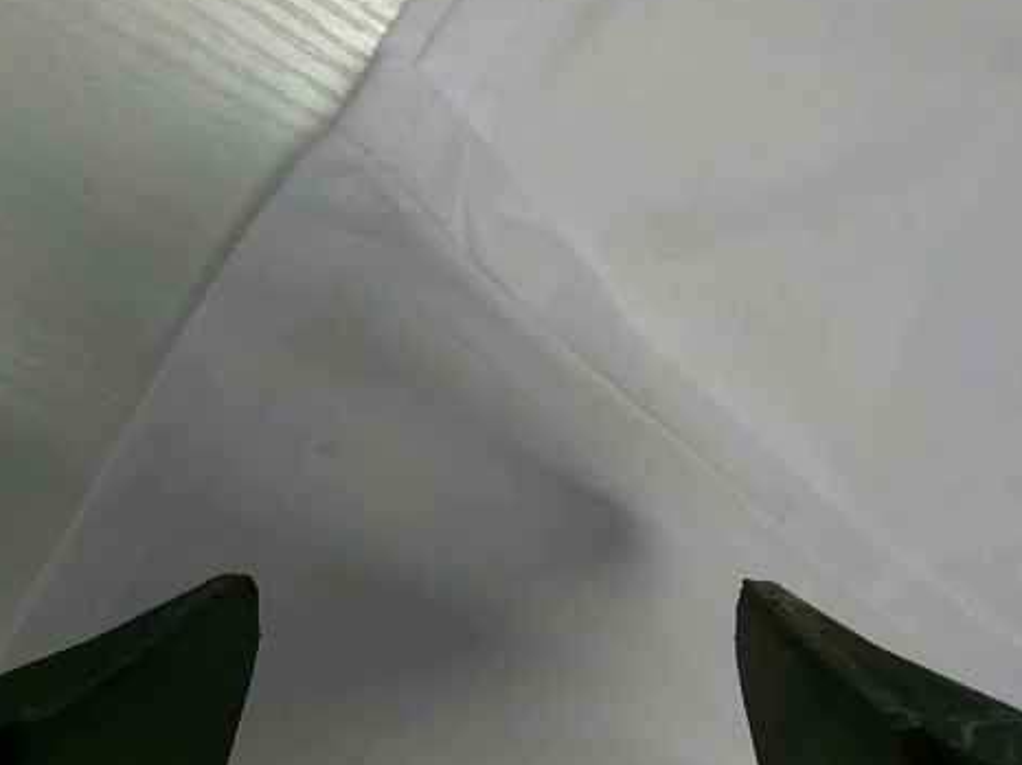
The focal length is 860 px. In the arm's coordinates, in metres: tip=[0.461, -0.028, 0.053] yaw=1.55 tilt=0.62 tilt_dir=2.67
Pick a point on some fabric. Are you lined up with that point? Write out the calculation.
Fabric: pixel (667, 286)
Going straight down, the gripper lands at: (447, 525)
Error right in the picture: about 0.046 m
Error up in the picture: about 0.049 m
Picture right, in the arm's axes = (cos(yaw), sin(yaw)) = (cos(1.55), sin(1.55)) = (0.021, 1.000)
Picture up, in the arm's axes = (-sin(yaw), cos(yaw)) = (-1.000, 0.021)
Move = error right * picture right + error up * picture up = 0.046 * (0.021, 1.000) + 0.049 * (-1.000, 0.021) = (-0.048, 0.047) m
Goal = tip + move = (0.461, -0.028) + (-0.048, 0.047) = (0.413, 0.019) m
Distance to move = sqrt((-0.048)^2 + 0.047^2) = 0.067 m
Lined up (within 0.02 m)? 0.067 >= 0.02, so no
